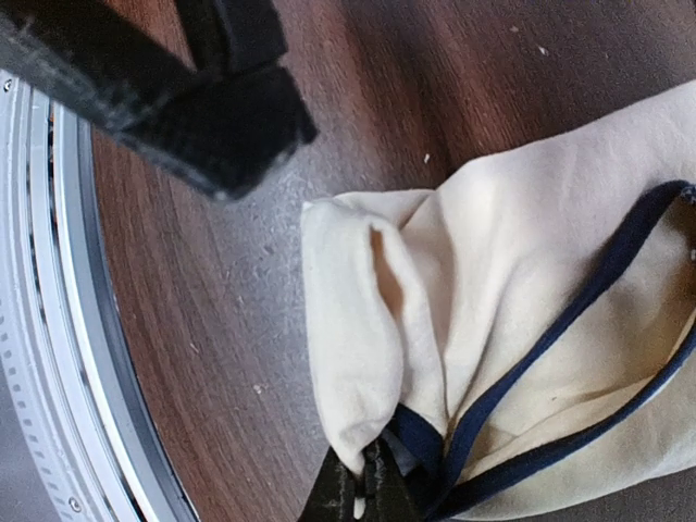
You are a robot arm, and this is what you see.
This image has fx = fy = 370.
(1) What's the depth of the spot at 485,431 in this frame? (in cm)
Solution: 8
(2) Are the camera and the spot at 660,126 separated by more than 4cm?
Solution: yes
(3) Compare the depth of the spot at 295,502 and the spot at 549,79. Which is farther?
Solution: spot at 295,502
